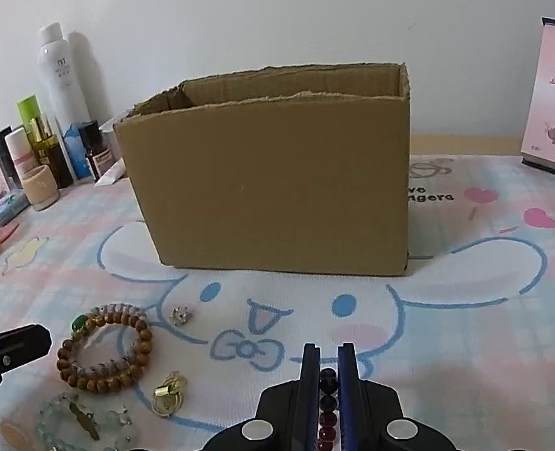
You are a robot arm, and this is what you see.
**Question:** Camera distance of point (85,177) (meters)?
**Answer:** ~0.534 meters

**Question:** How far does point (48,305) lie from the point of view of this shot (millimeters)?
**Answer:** ~276 millimeters

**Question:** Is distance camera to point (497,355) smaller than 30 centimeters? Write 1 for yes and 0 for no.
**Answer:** 1

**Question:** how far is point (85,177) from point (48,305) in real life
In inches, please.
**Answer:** ~12.1 inches

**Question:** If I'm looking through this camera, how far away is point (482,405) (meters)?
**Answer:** ~0.148 meters

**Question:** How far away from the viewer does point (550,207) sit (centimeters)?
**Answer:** ~26.3 centimeters

